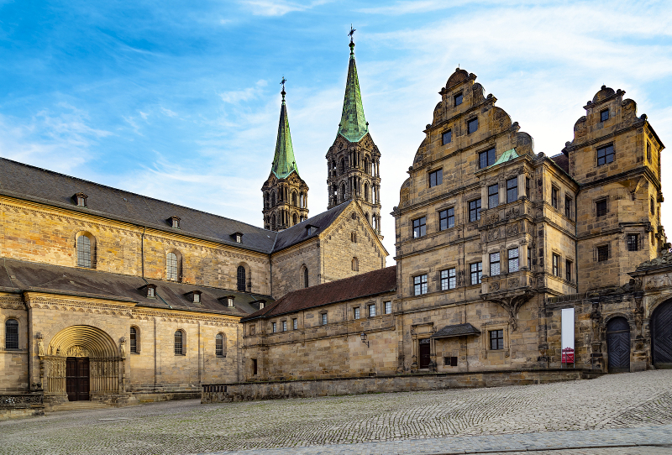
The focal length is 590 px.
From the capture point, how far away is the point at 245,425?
1598 centimetres

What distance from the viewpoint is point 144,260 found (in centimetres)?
4747

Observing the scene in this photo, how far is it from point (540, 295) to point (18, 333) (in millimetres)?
30203

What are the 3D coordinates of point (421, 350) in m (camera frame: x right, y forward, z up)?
(4.63, 31.80, -6.68)

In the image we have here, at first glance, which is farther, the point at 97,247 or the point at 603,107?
the point at 97,247

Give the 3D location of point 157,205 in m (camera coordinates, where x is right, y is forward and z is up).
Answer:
(-15.85, 52.03, 1.98)

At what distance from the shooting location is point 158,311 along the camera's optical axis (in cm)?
4244

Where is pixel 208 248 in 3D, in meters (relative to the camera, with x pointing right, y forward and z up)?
(-11.32, 52.12, -1.83)

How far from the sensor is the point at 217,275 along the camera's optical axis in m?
52.2

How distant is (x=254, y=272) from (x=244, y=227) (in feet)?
18.2

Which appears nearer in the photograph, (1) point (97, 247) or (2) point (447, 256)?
(2) point (447, 256)

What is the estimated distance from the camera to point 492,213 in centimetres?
2886

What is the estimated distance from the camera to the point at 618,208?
3005cm

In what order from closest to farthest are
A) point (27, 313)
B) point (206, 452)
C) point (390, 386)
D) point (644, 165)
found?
1. point (206, 452)
2. point (390, 386)
3. point (644, 165)
4. point (27, 313)

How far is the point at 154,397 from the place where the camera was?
130 ft

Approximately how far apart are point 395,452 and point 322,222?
45.1 m

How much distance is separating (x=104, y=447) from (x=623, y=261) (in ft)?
84.0

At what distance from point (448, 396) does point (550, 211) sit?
530 inches

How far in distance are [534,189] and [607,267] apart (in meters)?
6.01

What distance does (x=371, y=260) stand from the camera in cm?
5678

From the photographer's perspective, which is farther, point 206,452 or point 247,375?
point 247,375

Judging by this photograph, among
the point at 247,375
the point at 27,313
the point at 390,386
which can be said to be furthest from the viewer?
the point at 247,375

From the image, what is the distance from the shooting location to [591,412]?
485 inches
